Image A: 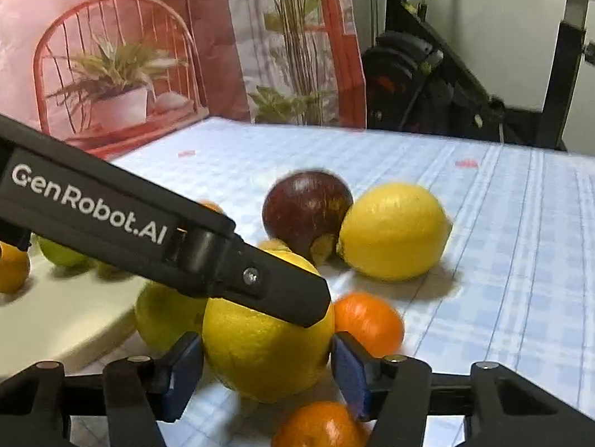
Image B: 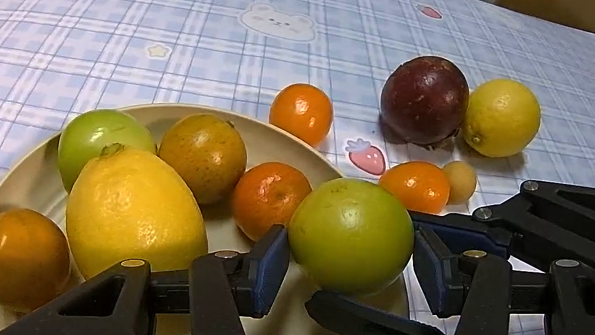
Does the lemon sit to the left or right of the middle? Left
